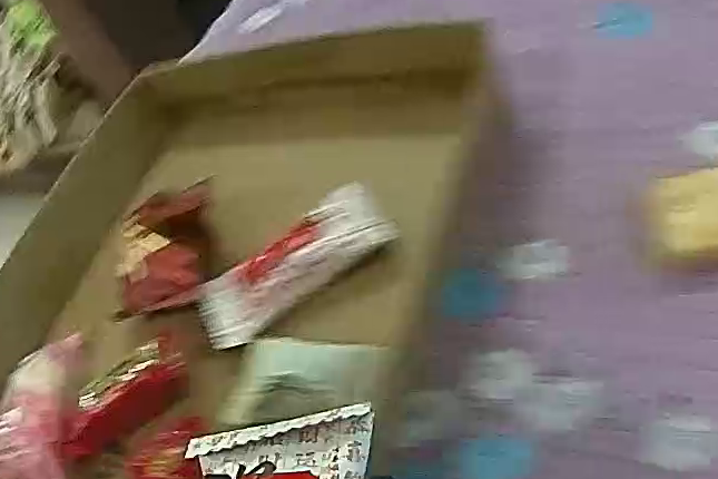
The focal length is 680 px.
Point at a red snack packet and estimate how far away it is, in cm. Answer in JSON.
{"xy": [148, 381], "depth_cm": 24.8}
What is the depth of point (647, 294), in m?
0.20
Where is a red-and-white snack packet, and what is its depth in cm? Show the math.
Position in the image: (346, 225)
Edges: (205, 326), (375, 207)
Size in pixels = √((375 − 205)² + (326 − 207)²) = 208 px
True size ≈ 7.9 cm
Depth = focal length × true size ÷ size in pixels = 680 × 7.9 ÷ 208 = 25.8 cm
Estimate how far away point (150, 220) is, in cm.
28.3
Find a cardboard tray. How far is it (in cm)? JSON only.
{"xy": [377, 109], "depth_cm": 30.6}
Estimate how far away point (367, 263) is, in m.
0.26
